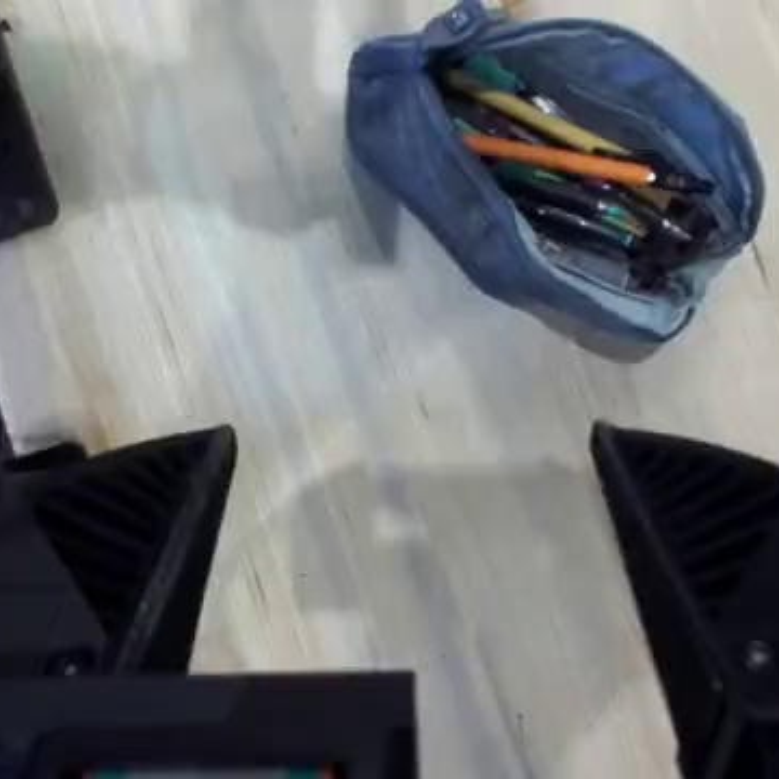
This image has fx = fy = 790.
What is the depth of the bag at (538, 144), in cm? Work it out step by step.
Actual size ≈ 20.6 cm
Edge pixels: (398, 36), (710, 277)
Apparent size = sqrt((710 - 398)^2 + (277 - 36)^2) = 394 px
Depth = focal length * actual size / apparent size = 790 * 20.6 / 394 = 41.3 cm
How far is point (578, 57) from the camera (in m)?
0.386
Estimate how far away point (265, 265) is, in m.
0.468
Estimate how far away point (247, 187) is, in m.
0.470
